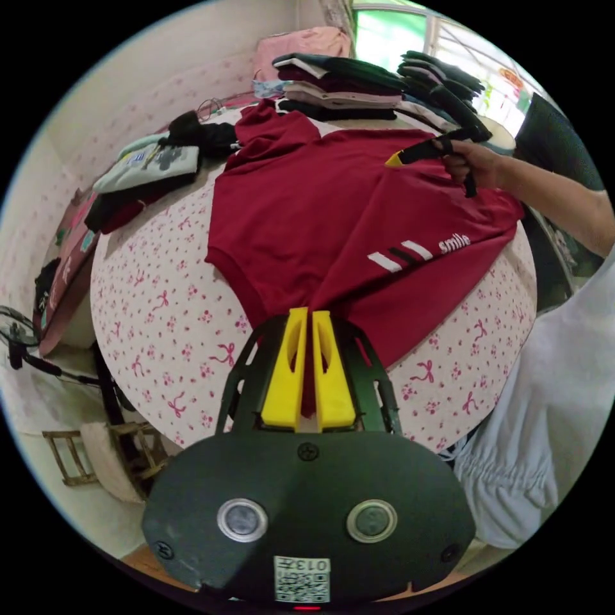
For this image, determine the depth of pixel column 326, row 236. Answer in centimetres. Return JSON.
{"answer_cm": 23.0}
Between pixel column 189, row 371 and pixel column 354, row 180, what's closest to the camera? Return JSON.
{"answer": "pixel column 189, row 371"}
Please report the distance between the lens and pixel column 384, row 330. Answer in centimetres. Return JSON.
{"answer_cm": 20.7}
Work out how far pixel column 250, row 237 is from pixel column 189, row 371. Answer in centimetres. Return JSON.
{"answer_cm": 19.2}
